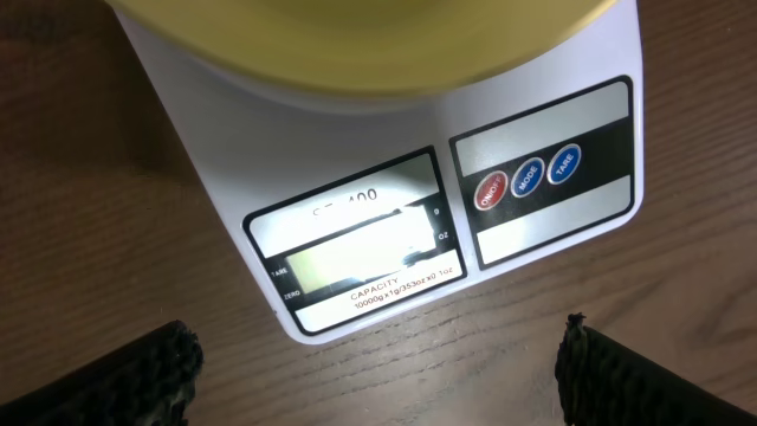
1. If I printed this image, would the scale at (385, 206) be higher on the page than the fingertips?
Yes.
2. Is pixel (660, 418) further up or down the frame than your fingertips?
In the frame, pixel (660, 418) appears further down.
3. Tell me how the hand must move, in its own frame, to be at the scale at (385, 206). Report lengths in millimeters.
Shift 2 mm to the right, 16 mm up and 49 mm forward.
